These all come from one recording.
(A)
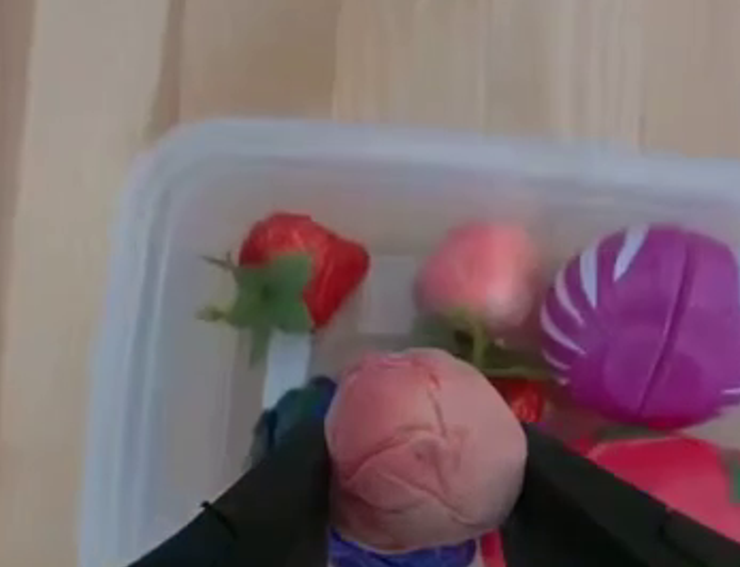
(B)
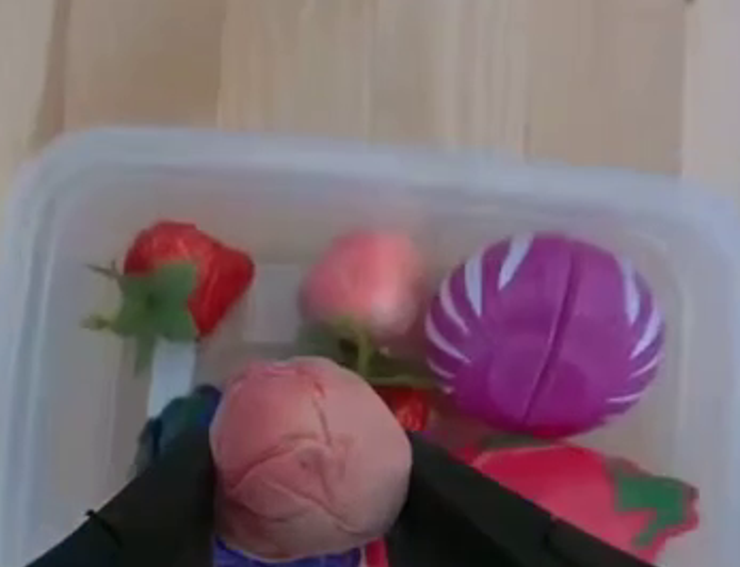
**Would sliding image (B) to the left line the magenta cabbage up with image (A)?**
no

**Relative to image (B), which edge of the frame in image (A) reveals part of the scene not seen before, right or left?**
left

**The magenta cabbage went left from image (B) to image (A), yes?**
no

